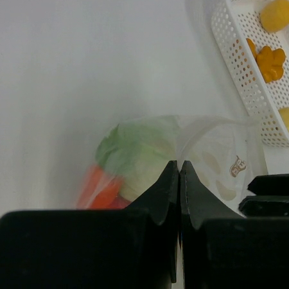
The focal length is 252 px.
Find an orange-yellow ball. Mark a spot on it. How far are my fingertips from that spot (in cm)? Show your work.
Where the fingertips would meet: pixel (179, 167), depth ≈ 14.9 cm
Orange-yellow ball: pixel (276, 14), depth ≈ 50.9 cm
Forward = object depth − fingertip depth = 50.9 − 14.9 = 36.0 cm
Right of the fingertips ≈ 20.1 cm
Down from the fingertips ≈ -26.6 cm
Distance = √(forward² + right² + down²) = √(36.0² + 20.1² + (-26.6)²) = 49.1 cm
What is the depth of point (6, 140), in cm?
31.0
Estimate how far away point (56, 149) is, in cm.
33.2
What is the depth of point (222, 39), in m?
0.458
